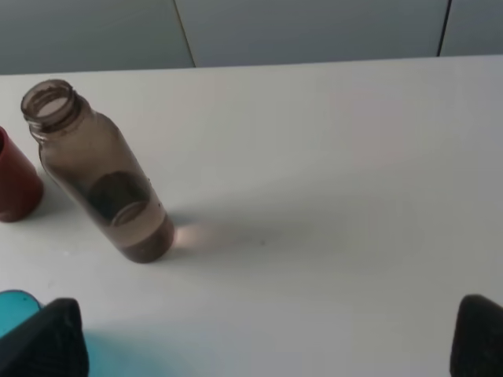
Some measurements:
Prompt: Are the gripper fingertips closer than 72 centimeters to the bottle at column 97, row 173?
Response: yes

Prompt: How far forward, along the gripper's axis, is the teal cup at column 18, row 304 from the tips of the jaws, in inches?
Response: 9.7 inches

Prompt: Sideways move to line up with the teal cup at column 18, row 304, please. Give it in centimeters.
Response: left by 19.4 centimeters

